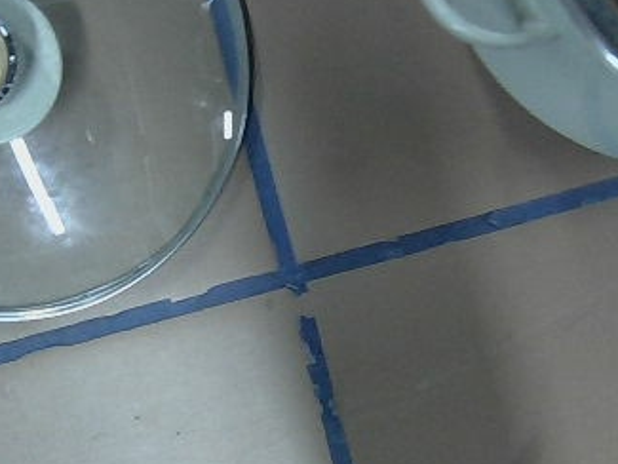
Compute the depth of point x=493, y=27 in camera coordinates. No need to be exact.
~34 centimetres
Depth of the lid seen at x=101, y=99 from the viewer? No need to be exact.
~43 centimetres
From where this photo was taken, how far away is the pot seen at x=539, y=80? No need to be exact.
~36 centimetres
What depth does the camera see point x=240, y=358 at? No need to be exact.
~45 centimetres
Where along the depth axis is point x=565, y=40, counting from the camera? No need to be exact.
~31 centimetres
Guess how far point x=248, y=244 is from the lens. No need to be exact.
~44 centimetres
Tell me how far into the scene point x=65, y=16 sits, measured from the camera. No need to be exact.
~43 centimetres
